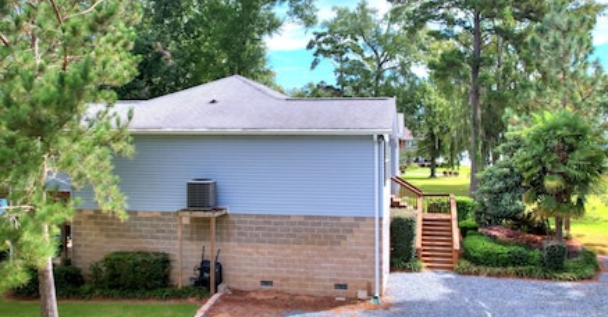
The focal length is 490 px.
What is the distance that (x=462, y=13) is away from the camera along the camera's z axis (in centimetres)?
2705

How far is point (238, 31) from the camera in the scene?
97.1ft

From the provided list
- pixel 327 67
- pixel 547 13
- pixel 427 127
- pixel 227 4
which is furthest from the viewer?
pixel 427 127

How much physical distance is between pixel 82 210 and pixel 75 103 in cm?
631

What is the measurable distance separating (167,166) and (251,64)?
18.6 meters

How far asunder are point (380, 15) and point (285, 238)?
2562 centimetres

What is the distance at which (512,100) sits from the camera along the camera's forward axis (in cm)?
2677

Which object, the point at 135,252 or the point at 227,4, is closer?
the point at 135,252

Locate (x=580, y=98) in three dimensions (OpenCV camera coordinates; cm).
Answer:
(1051, -232, 1911)

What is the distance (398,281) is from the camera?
1390 cm

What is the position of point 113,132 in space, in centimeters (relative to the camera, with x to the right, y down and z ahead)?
(-424, -57, 1070)

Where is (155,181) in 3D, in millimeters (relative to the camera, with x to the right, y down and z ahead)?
(-3924, 601, 12756)

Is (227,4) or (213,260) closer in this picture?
(213,260)

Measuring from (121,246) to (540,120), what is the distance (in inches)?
502

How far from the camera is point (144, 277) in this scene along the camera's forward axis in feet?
40.9

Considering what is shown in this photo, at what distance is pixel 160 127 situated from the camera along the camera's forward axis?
1253 cm

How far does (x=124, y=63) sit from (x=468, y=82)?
884 inches

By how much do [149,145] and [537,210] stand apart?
11773 mm

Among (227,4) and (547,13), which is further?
(227,4)

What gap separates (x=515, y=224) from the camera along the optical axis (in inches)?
738

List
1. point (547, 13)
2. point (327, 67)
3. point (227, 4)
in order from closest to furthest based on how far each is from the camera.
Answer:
point (547, 13)
point (227, 4)
point (327, 67)

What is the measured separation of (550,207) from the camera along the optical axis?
48.7ft

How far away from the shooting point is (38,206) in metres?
8.26
